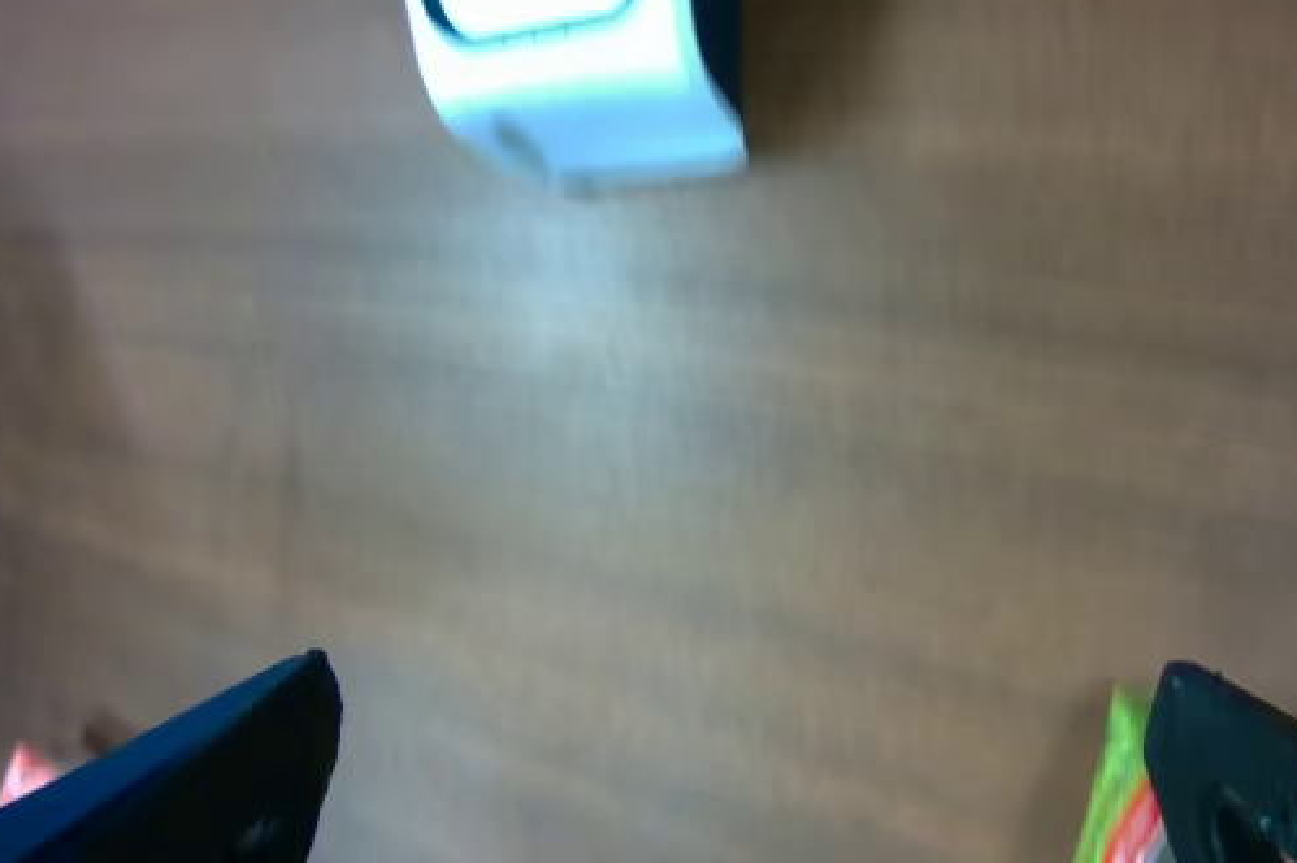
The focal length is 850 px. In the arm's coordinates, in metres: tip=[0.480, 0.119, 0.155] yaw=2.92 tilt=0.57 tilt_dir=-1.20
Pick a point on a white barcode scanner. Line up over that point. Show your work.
White barcode scanner: at (575, 19)
Spot straight below the gripper: (931, 529)
Offset right in the image ~ -0.084 m
Offset up in the image ~ 0.137 m
Image right, in the arm's axes = (cos(yaw), sin(yaw)) = (cos(2.92), sin(2.92)) = (-0.976, 0.220)
Image up, in the arm's axes = (-sin(yaw), cos(yaw)) = (-0.220, -0.976)
Move = offset right * image right + offset up * image up = -0.084 * (-0.976, 0.220) + 0.137 * (-0.220, -0.976) = (0.052, -0.152) m
New position = tip + move = (0.480, 0.119) + (0.052, -0.152) = (0.532, -0.033) m
Length of the move = sqrt(0.052**2 + (-0.152)**2) = 0.161 m
Lined up before the move (within 0.02 m)? 0.161 >= 0.02, so no
